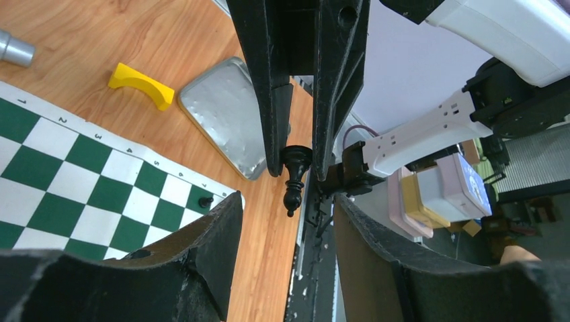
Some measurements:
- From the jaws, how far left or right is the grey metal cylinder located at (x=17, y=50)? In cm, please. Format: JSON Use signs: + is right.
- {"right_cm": -27.4}
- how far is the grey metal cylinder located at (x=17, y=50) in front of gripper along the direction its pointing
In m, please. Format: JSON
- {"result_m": 0.190}
